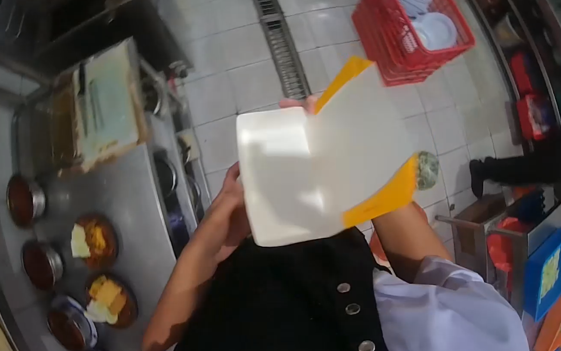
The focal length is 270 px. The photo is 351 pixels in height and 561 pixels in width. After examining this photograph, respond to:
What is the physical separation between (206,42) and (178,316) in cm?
162.9

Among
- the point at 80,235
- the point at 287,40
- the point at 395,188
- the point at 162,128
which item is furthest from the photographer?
the point at 287,40

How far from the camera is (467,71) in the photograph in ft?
5.113

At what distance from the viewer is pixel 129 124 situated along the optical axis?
0.690 meters

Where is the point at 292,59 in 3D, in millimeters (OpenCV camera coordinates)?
(81, -767, 1647)

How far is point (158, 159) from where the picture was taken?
1009 millimetres

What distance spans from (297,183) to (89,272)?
762 mm

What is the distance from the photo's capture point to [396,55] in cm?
128.5

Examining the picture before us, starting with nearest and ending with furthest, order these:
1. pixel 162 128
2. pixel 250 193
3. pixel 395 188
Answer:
pixel 395 188 < pixel 250 193 < pixel 162 128

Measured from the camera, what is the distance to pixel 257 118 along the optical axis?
1.465ft

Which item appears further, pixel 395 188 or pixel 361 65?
pixel 361 65

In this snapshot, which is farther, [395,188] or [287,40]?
[287,40]

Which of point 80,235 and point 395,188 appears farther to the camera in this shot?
point 80,235

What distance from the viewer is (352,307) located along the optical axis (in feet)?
0.764

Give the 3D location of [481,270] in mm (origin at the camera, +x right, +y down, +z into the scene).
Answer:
(1065, 515, 1039)

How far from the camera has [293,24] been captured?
5.186ft

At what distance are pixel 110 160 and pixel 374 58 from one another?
1564 mm

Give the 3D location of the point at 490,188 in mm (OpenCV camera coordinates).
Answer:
(1582, 118, 1533)

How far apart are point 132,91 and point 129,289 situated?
24.03 inches

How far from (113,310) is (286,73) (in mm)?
1656

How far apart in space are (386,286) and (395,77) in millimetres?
1488

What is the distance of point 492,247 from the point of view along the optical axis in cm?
97.9

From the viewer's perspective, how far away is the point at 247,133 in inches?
17.40
